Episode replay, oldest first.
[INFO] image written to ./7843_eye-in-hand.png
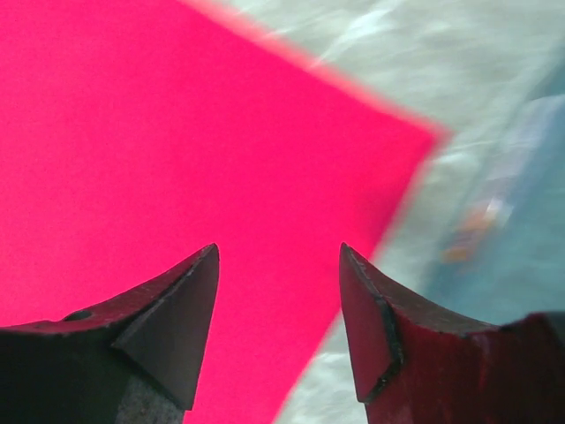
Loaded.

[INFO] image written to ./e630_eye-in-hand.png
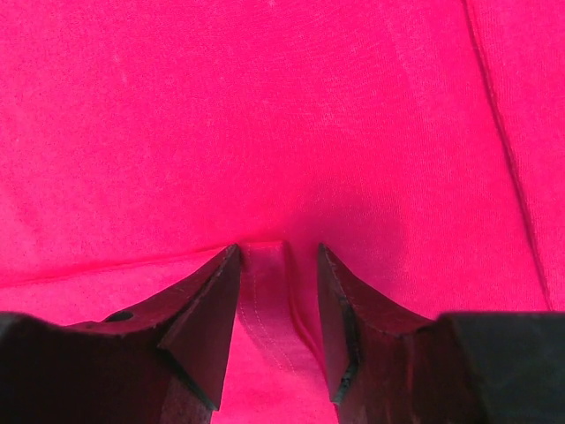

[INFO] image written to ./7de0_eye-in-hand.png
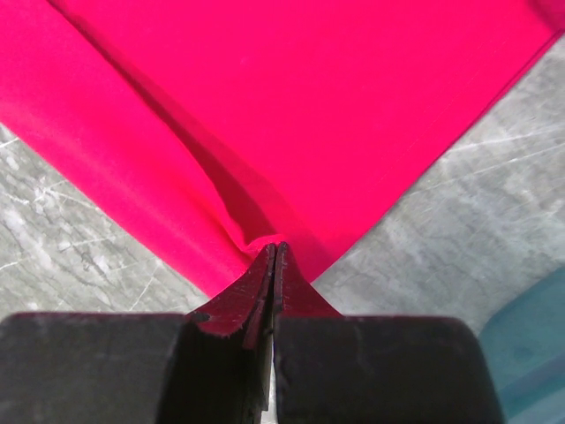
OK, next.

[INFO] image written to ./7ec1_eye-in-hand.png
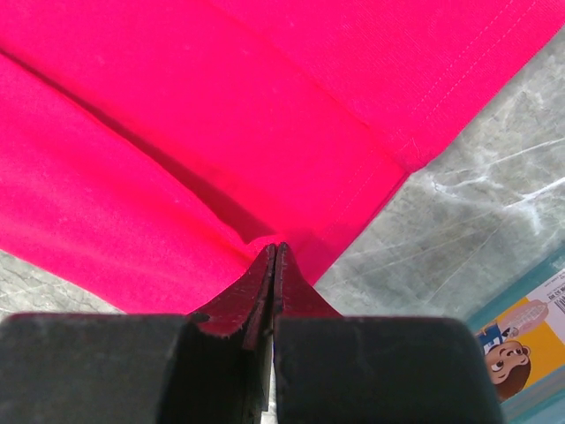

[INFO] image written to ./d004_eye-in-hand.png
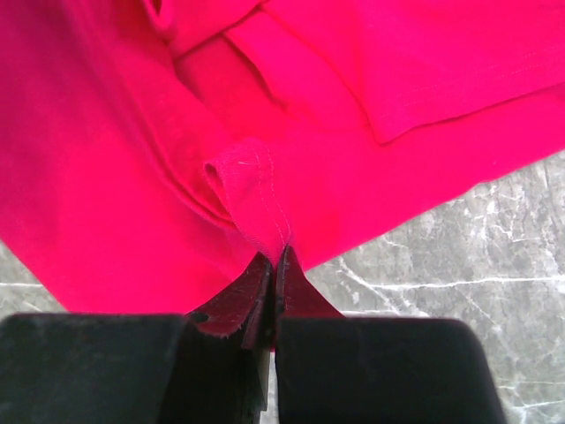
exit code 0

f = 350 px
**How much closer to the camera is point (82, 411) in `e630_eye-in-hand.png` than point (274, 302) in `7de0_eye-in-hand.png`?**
44 mm

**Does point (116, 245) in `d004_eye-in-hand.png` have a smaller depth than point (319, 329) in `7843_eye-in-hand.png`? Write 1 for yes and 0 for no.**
1

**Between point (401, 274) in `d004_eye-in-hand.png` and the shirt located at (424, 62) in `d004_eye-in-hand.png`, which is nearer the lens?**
the shirt located at (424, 62) in `d004_eye-in-hand.png`

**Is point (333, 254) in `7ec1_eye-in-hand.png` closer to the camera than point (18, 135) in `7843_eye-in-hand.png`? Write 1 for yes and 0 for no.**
1

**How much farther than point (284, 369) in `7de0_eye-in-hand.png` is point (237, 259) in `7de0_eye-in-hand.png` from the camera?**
159 mm

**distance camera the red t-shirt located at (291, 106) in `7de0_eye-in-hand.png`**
171 mm

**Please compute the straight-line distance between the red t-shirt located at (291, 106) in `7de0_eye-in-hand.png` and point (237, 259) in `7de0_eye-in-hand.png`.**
85 mm

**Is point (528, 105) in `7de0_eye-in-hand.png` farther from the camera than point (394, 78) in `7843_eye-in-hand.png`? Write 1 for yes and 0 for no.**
0

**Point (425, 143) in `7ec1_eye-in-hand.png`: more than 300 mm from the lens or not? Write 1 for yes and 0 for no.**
0

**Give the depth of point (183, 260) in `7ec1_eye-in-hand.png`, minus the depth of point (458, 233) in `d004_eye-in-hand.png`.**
-63 mm

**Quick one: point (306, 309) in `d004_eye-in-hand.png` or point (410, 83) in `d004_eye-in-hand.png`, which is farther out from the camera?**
point (410, 83) in `d004_eye-in-hand.png`

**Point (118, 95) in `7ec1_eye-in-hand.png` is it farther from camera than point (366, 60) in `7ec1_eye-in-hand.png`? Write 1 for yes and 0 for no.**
1

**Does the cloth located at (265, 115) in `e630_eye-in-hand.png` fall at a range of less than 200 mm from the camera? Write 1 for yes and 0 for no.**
1

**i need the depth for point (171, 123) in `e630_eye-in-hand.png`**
132 mm

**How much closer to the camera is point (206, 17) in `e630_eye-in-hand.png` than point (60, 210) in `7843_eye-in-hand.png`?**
159 mm

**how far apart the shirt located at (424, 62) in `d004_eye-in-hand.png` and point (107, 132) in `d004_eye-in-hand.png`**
194 mm

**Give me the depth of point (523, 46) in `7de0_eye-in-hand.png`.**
145 mm

